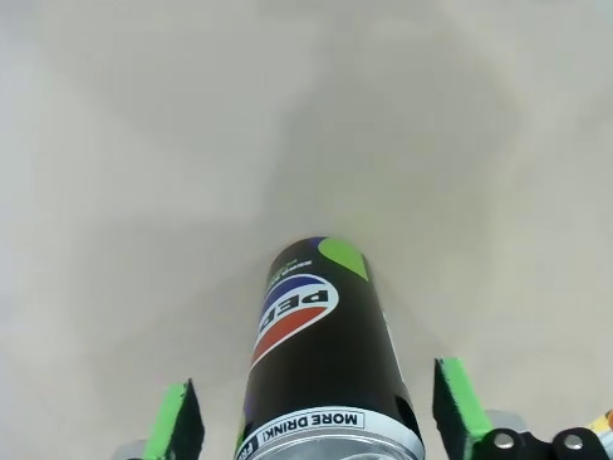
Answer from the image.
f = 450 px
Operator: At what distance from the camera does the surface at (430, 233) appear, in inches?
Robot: 9.0 inches
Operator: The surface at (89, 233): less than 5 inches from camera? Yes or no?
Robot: No
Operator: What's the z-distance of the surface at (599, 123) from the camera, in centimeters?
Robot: 20.8 centimeters
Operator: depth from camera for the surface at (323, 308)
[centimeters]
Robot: 16.2 centimeters
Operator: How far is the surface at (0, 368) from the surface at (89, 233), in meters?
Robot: 0.142 meters
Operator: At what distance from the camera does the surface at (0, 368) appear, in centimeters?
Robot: 26.3 centimeters
